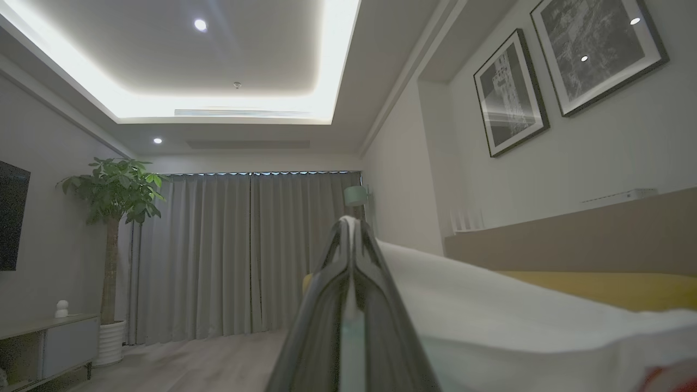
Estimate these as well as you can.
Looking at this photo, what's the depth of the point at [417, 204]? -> I'd estimate 84.7 in.
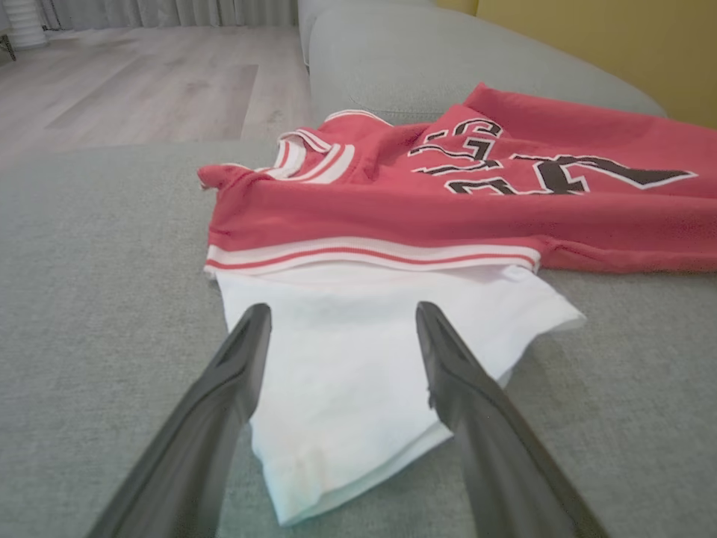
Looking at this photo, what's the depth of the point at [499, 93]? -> I'd estimate 12.1 in.
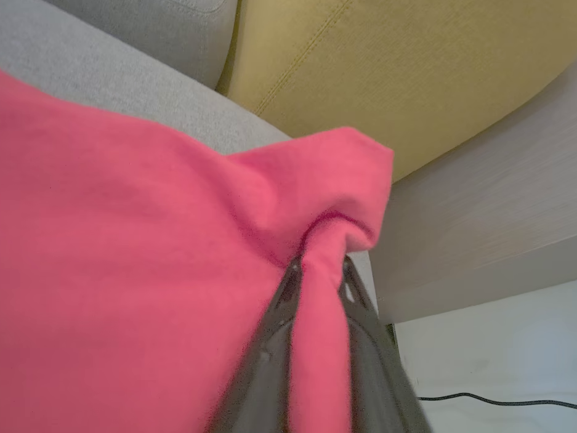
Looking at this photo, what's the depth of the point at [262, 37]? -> I'd estimate 15.3 in.
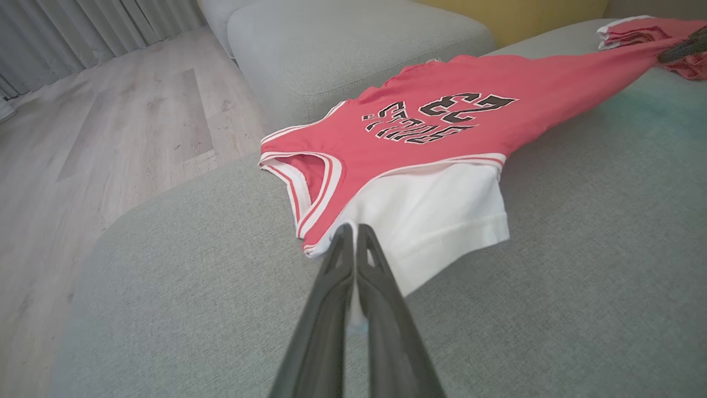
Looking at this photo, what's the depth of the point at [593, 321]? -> I'd estimate 7.0 in.
